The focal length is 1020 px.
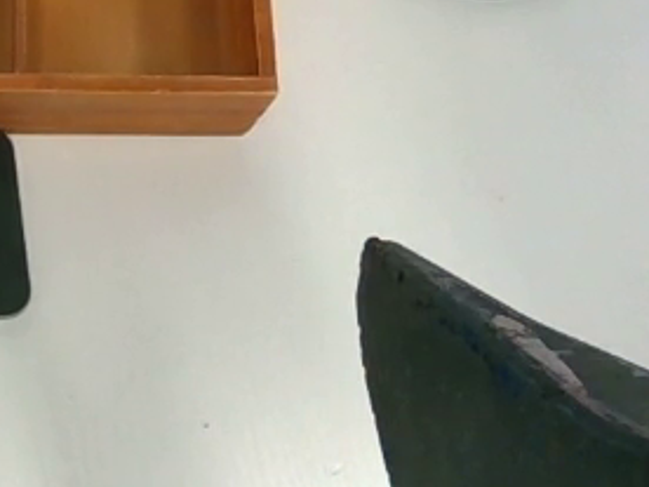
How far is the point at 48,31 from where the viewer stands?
37.9 centimetres

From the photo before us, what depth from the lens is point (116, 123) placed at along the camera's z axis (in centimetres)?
36.9

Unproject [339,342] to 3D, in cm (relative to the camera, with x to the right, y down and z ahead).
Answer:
(0.3, 3.6, 39.4)

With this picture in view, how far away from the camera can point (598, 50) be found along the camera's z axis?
1.493 feet

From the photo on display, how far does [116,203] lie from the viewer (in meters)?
0.38

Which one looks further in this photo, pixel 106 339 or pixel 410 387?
pixel 106 339

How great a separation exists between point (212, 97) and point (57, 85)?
55mm

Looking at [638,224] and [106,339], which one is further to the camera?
[638,224]

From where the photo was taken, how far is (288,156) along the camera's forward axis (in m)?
0.40

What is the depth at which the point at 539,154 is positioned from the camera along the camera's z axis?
0.44 m

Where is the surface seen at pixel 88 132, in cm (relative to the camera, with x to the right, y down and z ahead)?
(-9.0, -4.2, 37.9)

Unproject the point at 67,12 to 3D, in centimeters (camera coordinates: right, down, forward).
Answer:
(-10.0, -9.0, 38.3)

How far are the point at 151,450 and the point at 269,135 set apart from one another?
128 millimetres

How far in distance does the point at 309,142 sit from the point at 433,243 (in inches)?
2.40

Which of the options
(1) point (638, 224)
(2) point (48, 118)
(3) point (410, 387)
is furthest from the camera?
(1) point (638, 224)

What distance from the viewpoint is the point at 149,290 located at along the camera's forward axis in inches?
14.79

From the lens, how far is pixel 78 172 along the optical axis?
376mm

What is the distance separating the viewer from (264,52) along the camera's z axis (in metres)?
0.36

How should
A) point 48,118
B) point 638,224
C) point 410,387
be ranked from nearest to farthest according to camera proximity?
point 410,387 < point 48,118 < point 638,224

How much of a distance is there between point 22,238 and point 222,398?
9.3 centimetres

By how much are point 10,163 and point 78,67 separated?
1.86 inches

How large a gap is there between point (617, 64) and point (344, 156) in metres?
0.13
